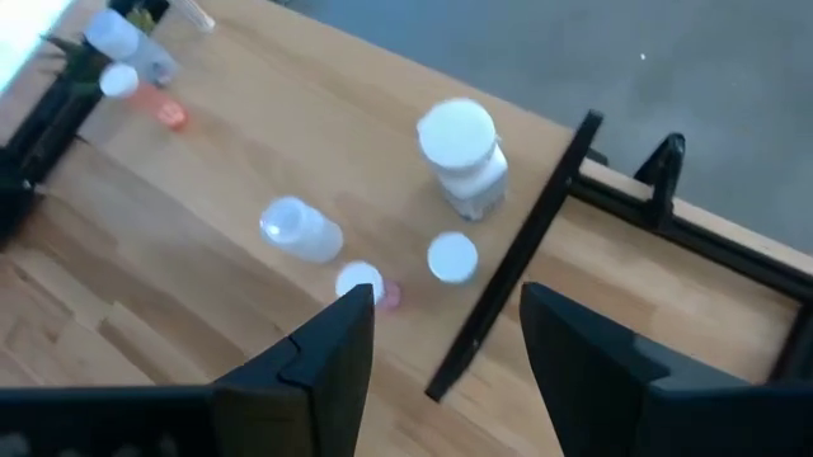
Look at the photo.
Operator: Relative move from jaws to the white-capped bottle @ (117, 38), in cm?
Robot: left 24.5 centimetres, up 8.4 centimetres, forward 25.5 centimetres
Operator: how far left-right is the white jar @ (459, 140) relative to the hand
Report lengths in cm.
Robot: right 1.2 centimetres
Operator: What's the approach distance from the fingertips to the pink bottle @ (120, 83), in cm?
Robot: ~22.4 centimetres
Operator: What planar nudge makes the fingers point straight at the pink bottle @ (120, 83), in cm?
Robot: left 23.0 centimetres, up 5.2 centimetres
Operator: How far does the hand have to reach forward to get level with the white jar @ (459, 140), in cm?
Robot: ~12.0 centimetres
